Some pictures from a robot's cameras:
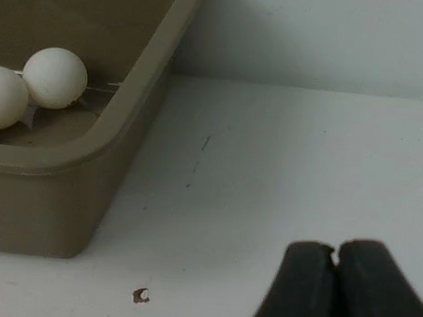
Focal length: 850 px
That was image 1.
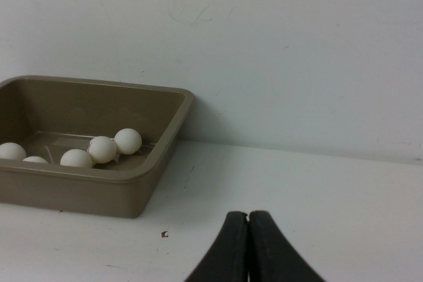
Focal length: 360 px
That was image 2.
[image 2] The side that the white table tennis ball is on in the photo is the left.
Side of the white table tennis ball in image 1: left.
